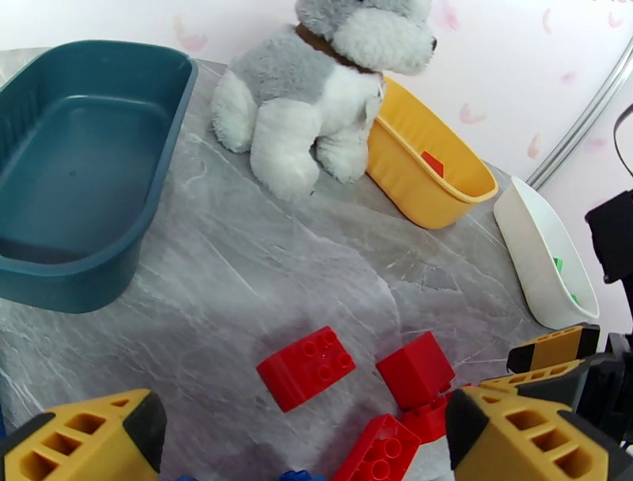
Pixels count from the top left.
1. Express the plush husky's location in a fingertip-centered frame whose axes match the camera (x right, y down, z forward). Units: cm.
(-0.1, -16.7, 13.2)
